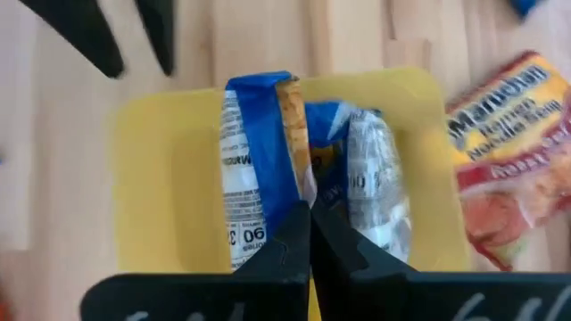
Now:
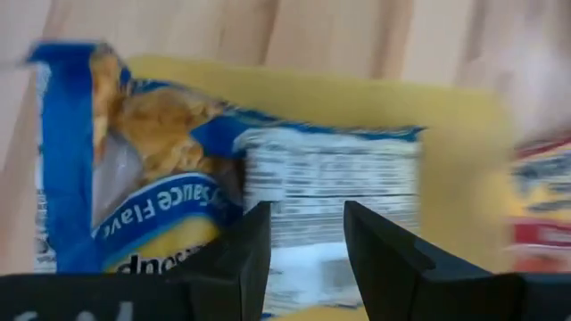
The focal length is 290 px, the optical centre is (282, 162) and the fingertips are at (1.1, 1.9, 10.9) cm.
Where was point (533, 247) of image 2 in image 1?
[483, 186]
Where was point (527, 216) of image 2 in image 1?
[471, 161]
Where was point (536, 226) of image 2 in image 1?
[481, 168]
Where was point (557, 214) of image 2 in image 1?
[495, 153]
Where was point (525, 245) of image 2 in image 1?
[477, 187]
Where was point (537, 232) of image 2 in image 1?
[483, 172]
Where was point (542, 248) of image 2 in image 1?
[491, 185]
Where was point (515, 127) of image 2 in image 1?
[442, 87]
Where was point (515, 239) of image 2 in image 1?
[467, 184]
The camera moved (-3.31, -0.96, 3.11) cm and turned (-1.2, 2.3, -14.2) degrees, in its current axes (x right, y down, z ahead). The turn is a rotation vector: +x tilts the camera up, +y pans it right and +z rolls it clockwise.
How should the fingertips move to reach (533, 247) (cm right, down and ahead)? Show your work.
In image 1: (483, 186)
Lens distortion: small
Corrected for the turn = (483, 186) rotated by (1.2, -2.3, 14.2) degrees = (455, 225)
Shift in x = 455 - 533 = -78 px
Pixels from centre = 455 - 282 = 173 px
Depth = (focal length * move right - pixels from centre * move ahead) / shift = (290 * (-3.31) - 173 * 3.11) / (-78) = (-959.9 - 538.03) / (-78) = -1497.93 / (-78) = 19.2 cm
Right of the camera ~ 16.8 cm
Down from the camera ~ 5.7 cm
From the fingertips = (right, down, depth) - fingertips = (16.8, 5.7, 19.2) - (1.1, 1.9, 10.9) = (15.7, 3.8, 8.3) cm
Between the fingers? no
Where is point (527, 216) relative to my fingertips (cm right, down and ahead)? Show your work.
In image 1: (471, 161)
Lens distortion: small
Corrected for the turn = (471, 161) rotated by (1.2, -2.3, 14.2) degrees = (450, 199)
Shift in x = 450 - 527 = -77 px
Pixels from centre = 450 - 282 = 168 px
Depth = (focal length * move right - pixels from centre * move ahead) / shift = (290 * (-3.31) - 168 * 3.11) / (-77) = (-959.9 - 522.48) / (-77) = -1482.38 / (-77) = 19.3 cm
Right of the camera ~ 16.6 cm
Down from the camera ~ 3.6 cm
From the fingertips = (right, down, depth) - fingertips = (16.6, 3.6, 19.3) - (1.1, 1.9, 10.9) = (15.5, 1.7, 8.4) cm
Between the fingers? no
